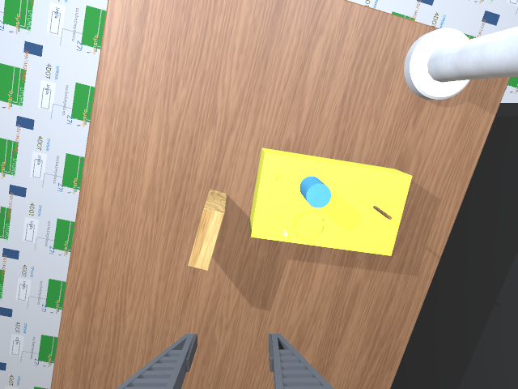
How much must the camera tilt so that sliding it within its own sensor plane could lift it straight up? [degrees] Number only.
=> 76
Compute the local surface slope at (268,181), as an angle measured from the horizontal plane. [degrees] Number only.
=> 0
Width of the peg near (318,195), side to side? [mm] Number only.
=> 30
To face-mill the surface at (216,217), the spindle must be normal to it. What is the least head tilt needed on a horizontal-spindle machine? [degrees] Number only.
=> 90
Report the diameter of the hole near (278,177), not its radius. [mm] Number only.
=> 9
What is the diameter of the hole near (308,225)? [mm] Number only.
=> 42
